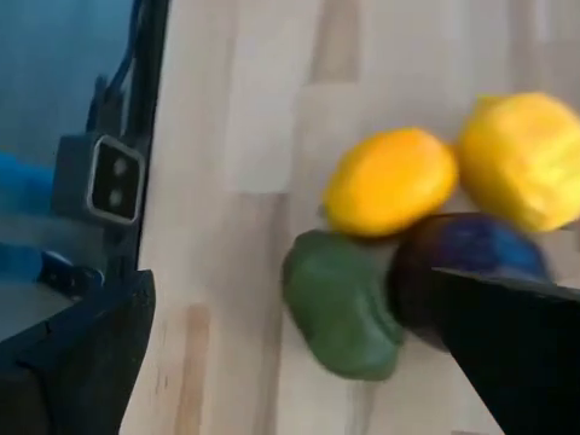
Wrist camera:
How far should the jaws open to grab the orange-yellow fruit? Reply in plain English.
The orange-yellow fruit is roughly 1.8 in across.
What's the real length of the orange-yellow fruit, longest dimension? Reply in plain English.
The length of the orange-yellow fruit is about 2.5 in.
Compute the depth of the orange-yellow fruit in camera coordinates. Reply in plain English.
The orange-yellow fruit is at a depth of 7.0 in.
How far away does the yellow lemon sit from the point where this was shot? Reply in plain English.
The yellow lemon is at a depth of 6.6 in.
Give the depth of the dark purple plum relative to the camera. Reply in plain English.
In camera coordinates, the dark purple plum has a depth of 6.5 in.
